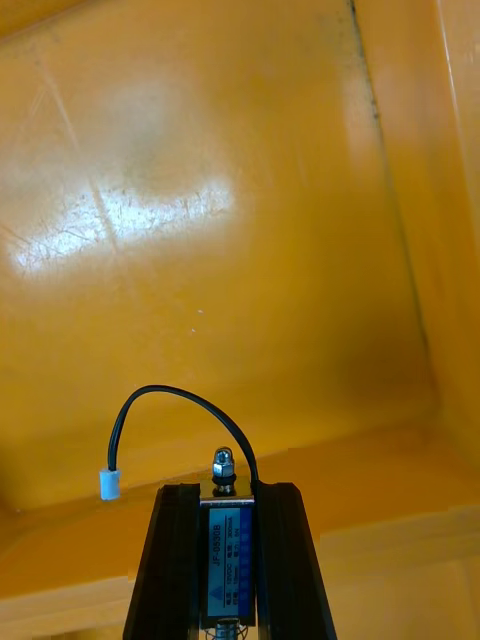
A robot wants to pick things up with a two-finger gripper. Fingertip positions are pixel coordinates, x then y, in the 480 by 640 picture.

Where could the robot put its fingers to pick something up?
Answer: [[105, 419], [253, 385]]

